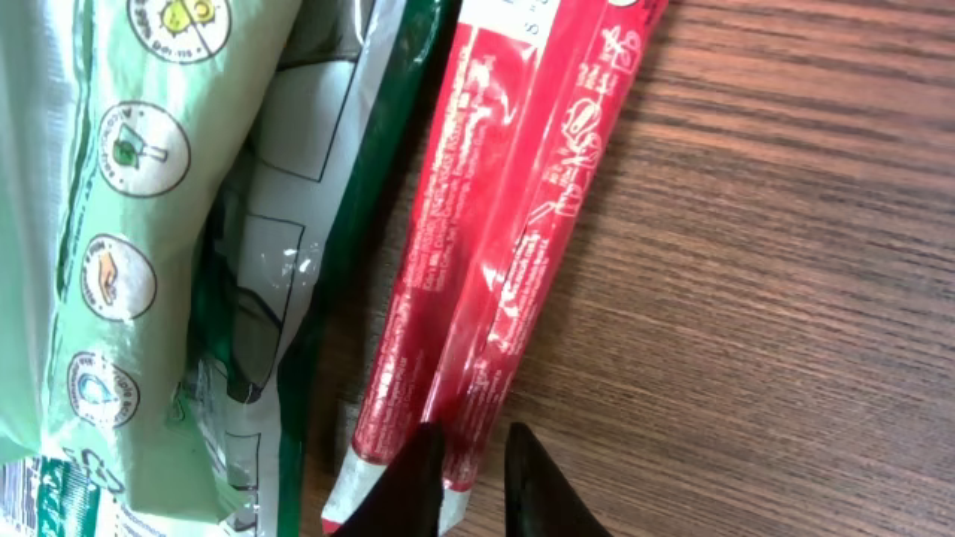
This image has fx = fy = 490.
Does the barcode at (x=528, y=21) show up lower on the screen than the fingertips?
no
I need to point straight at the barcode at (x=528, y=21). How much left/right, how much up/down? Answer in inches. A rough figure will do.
0 inches to the right and 3 inches up
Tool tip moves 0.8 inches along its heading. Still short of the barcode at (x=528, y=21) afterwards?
no
